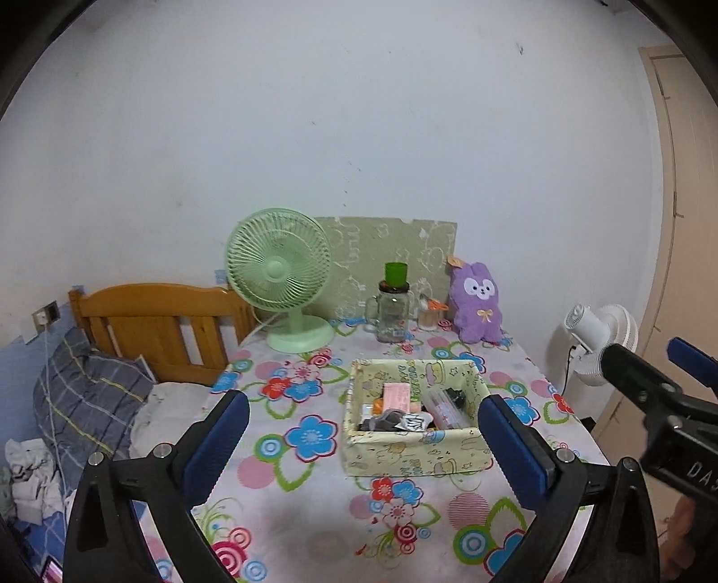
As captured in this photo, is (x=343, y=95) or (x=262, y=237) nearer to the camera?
(x=262, y=237)

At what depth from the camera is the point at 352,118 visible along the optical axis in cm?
57.3

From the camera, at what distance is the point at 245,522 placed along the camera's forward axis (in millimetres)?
246

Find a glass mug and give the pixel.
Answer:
(393, 314)

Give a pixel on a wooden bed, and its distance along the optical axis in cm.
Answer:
(153, 328), 75.8 cm

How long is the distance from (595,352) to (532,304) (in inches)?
11.06

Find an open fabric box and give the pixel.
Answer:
(418, 453)

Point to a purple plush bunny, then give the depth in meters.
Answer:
[478, 305], 0.654 meters

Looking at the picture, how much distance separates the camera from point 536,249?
718mm

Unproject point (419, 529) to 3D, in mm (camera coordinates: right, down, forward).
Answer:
(68, 258, 250)

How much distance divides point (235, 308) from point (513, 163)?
899 millimetres

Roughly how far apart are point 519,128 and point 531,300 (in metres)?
0.545

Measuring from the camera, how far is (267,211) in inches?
18.15

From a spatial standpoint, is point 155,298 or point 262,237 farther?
point 155,298

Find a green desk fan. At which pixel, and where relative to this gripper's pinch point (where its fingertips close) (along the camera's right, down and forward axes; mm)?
(281, 274), offset (-151, -108, 368)

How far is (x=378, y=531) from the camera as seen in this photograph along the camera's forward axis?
251 mm

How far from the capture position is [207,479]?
0.065 metres

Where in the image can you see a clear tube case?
(444, 408)

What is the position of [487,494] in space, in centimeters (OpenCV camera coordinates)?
(16.8, 24.3, 28.5)

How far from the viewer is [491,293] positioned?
26.17 inches

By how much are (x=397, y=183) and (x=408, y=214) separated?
87mm

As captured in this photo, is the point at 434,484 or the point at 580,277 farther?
the point at 580,277

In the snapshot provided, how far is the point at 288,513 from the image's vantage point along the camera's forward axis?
26.9 centimetres
